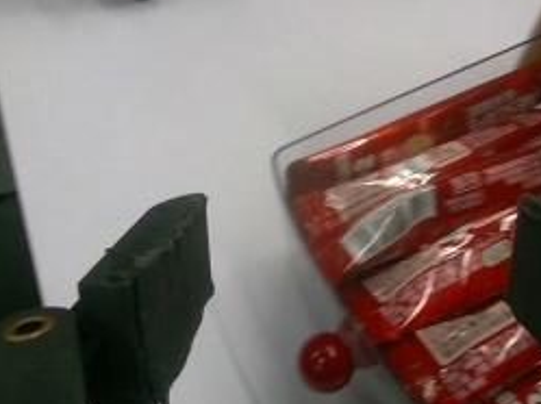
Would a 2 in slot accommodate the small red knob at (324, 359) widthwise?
yes
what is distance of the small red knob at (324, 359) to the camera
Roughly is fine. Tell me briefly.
About 5 in from the camera.
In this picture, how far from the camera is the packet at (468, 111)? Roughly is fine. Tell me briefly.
7 in or so.
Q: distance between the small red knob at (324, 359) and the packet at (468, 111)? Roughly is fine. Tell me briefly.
Around 4 in, point to point.
